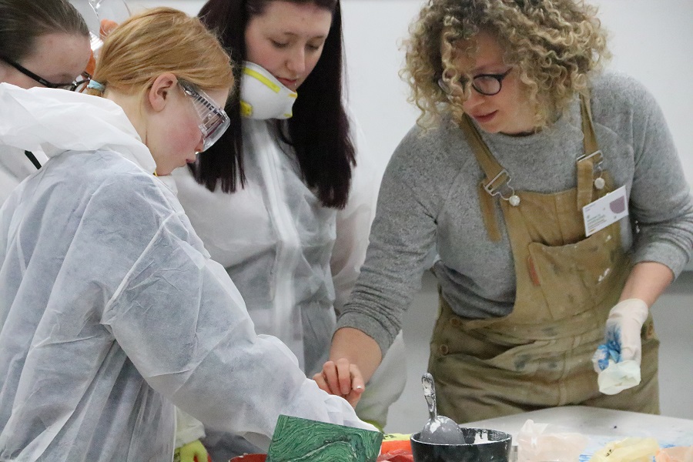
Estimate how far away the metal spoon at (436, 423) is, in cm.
273.1
